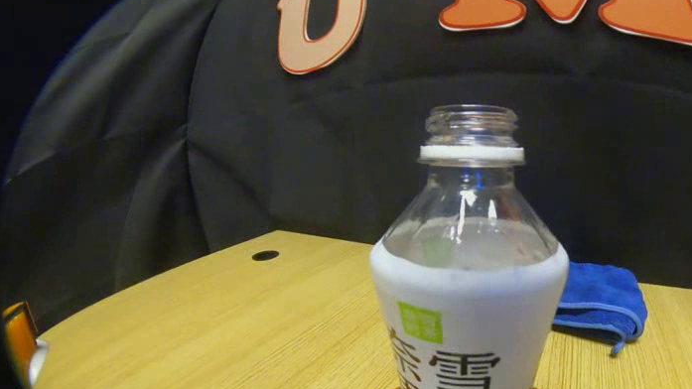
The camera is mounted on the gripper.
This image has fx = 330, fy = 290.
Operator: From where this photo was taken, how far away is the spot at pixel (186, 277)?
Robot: ~0.585 m
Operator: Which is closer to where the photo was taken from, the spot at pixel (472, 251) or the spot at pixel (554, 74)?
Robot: the spot at pixel (472, 251)
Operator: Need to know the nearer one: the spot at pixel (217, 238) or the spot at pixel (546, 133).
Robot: the spot at pixel (546, 133)
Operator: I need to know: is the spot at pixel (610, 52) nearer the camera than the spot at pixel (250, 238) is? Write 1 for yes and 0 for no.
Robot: 1
